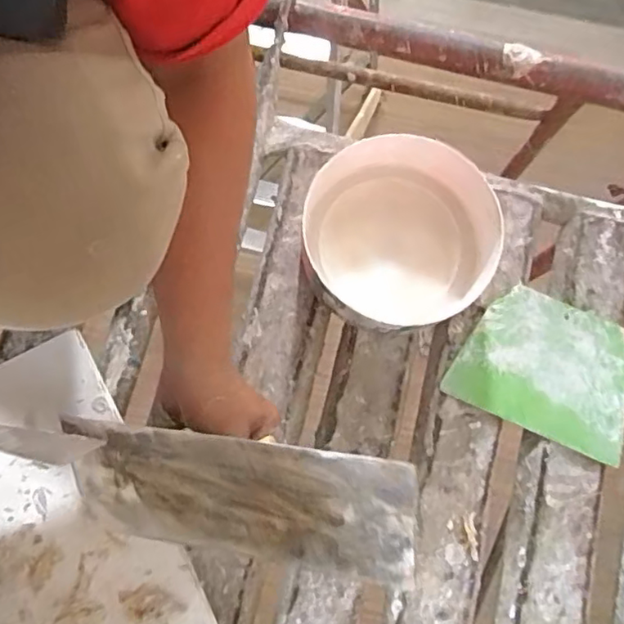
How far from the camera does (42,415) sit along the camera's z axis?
0.529 m

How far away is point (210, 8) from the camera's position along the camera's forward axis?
1.107 feet

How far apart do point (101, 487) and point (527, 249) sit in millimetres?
450

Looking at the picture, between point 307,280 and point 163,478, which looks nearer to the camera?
point 163,478

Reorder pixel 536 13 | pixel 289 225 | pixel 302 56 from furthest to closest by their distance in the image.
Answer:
pixel 536 13
pixel 302 56
pixel 289 225

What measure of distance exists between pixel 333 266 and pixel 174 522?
0.281m

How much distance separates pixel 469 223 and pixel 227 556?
15.06 inches

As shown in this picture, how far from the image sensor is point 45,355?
0.556 m

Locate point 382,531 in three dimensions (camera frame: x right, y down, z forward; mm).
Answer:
(47, 147, 417)

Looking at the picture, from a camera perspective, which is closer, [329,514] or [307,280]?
[329,514]

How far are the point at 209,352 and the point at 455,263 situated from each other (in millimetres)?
272

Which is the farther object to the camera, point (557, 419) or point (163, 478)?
point (557, 419)

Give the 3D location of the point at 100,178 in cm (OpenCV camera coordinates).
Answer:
(-8.5, -5.3, 23.5)

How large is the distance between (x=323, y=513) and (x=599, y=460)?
0.292 meters

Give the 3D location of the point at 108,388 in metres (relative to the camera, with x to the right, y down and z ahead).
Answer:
(-0.191, 0.072, 0.562)

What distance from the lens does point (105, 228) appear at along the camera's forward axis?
24.1cm

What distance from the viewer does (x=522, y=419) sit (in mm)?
574

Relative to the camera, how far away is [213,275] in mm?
452

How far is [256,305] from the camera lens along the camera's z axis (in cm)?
59.3

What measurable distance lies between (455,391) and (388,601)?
0.196m

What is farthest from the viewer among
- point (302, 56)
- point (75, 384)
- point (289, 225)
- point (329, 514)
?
point (302, 56)

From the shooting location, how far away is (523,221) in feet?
2.020

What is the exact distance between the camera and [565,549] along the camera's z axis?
0.566m
